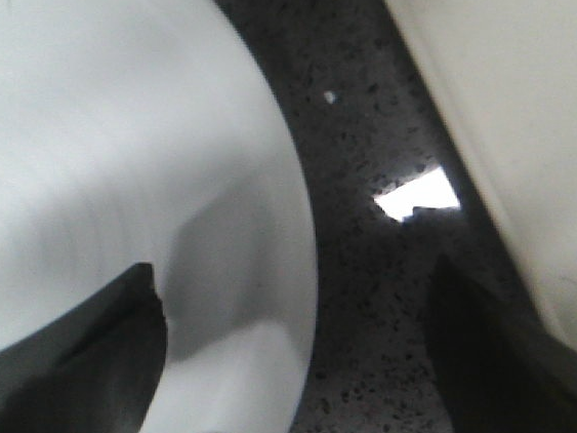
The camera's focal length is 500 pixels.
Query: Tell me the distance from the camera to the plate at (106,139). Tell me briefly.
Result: Roughly 4.9 inches from the viewpoint.
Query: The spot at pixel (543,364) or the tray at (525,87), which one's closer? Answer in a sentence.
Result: That's the spot at pixel (543,364).
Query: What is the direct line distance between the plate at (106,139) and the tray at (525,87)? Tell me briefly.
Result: Around 4.0 inches.
